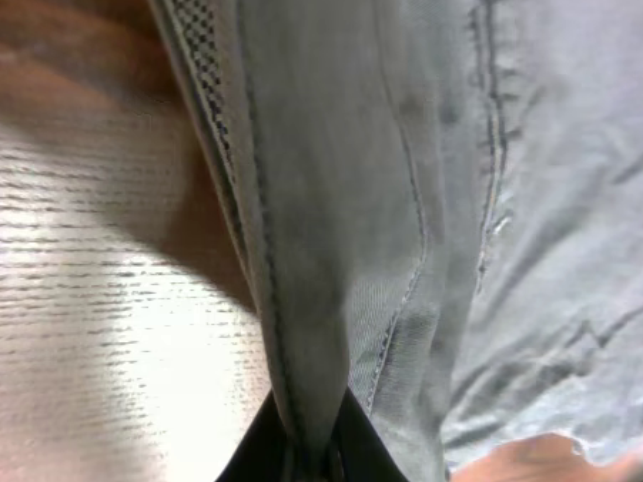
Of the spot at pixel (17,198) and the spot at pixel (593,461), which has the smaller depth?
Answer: The spot at pixel (17,198).
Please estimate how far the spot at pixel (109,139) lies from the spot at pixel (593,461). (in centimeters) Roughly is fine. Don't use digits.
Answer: Forty-six centimetres.
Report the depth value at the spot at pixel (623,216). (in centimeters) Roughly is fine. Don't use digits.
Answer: Twenty-five centimetres.
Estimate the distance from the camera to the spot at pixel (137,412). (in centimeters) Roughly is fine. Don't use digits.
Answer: Seventeen centimetres.
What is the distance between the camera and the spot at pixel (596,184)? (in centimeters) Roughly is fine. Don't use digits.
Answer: Twenty-three centimetres.
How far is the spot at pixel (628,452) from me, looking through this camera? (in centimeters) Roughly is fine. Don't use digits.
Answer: Forty-six centimetres.
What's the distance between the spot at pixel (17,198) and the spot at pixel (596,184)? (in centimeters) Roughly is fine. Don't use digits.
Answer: Twenty-four centimetres.
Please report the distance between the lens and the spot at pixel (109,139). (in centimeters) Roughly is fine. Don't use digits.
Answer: Twelve centimetres.
